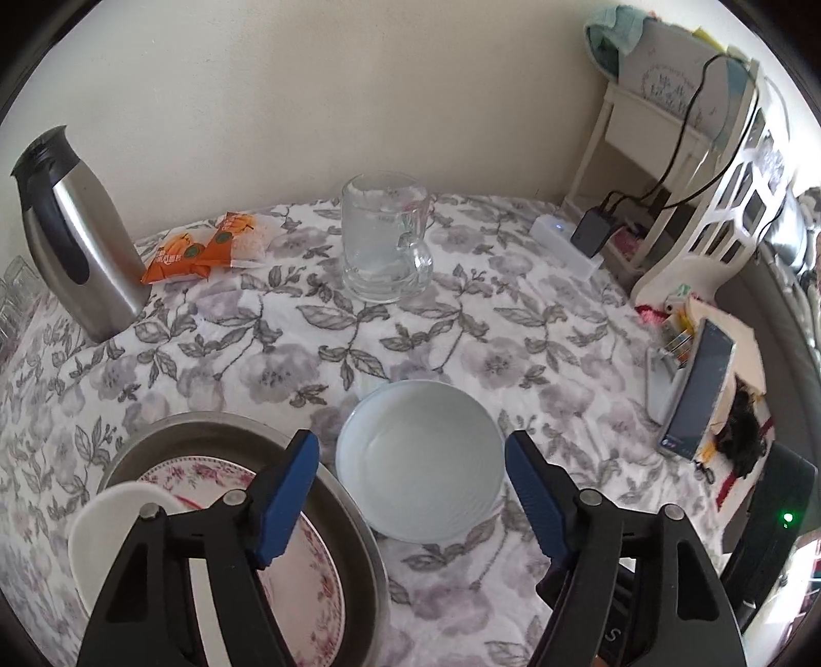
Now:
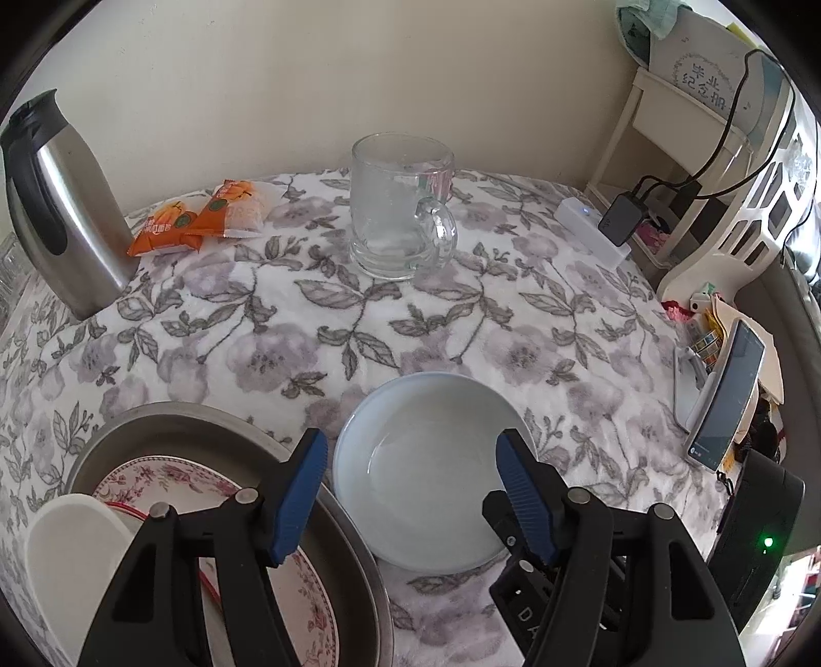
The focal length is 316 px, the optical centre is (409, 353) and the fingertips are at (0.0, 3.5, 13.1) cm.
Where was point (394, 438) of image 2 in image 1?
[384, 437]
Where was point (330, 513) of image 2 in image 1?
[336, 496]
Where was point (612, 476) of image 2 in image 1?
[584, 467]
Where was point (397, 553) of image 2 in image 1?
[395, 530]
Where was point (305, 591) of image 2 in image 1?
[315, 564]
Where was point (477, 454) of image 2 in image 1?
[457, 449]
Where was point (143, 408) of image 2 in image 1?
[168, 419]
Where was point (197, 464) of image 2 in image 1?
[225, 461]
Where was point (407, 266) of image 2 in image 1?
[394, 290]
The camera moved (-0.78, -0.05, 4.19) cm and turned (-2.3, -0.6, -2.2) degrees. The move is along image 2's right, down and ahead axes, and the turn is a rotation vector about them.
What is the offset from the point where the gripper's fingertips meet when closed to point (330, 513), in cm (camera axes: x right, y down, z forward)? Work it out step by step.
Same point in image 1: (336, 496)
Lens distortion: too large to triangulate
Depth by eye ~ 13.4 cm
Right of the camera ~ -3.8 cm
Down from the camera ~ 7.7 cm
Offset = (right, down, depth) - fingertips = (-3.8, 7.7, 13.4) - (0.0, 3.5, 13.1) = (-3.8, 4.2, 0.3) cm
Is that point where the fingertips would close? no
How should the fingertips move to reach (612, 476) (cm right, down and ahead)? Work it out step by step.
Same point in image 1: (584, 467)
Lens distortion: too large to triangulate
Depth by eye ~ 21.1 cm
Right of the camera ~ 17.2 cm
Down from the camera ~ 10.4 cm
Offset = (right, down, depth) - fingertips = (17.2, 10.4, 21.1) - (0.0, 3.5, 13.1) = (17.2, 6.9, 8.0) cm
Is that point where the fingertips would close? no
